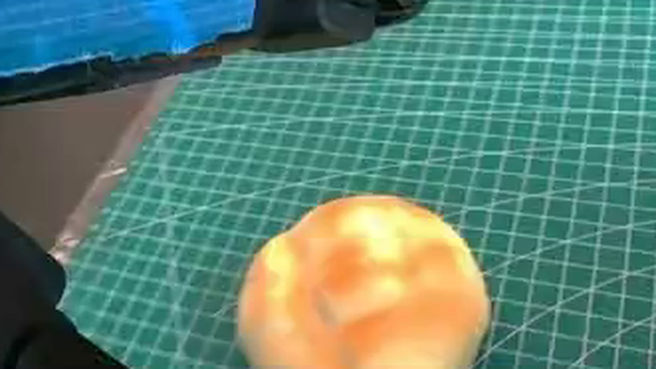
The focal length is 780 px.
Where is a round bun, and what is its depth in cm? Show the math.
Position in the image: (363, 314)
Edges: (251, 258), (473, 359)
Span in the image = sqrt((473 - 251)^2 + (359 - 258)^2) = 244 px
Real span ≈ 7.4 cm
Distance from the camera = focal length * real span / span in the image = 780 * 7.4 / 244 = 23.7 cm
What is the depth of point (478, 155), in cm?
31.2
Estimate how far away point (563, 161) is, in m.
0.300
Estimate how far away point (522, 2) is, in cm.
37.0
